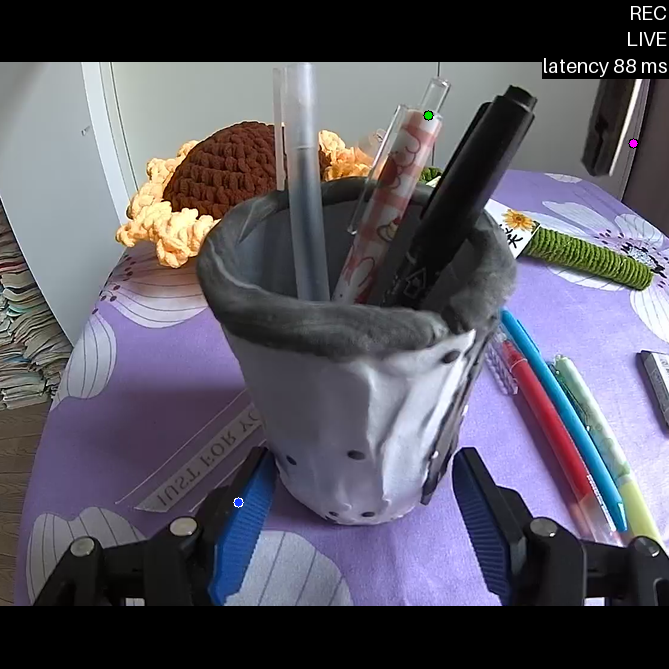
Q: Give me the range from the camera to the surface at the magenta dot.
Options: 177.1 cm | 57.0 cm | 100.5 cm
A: 57.0 cm
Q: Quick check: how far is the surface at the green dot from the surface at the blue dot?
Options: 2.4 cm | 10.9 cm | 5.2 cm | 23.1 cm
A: 10.9 cm
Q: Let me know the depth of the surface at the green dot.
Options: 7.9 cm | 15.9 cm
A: 7.9 cm
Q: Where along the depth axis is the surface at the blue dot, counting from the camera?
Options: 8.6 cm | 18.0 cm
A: 8.6 cm
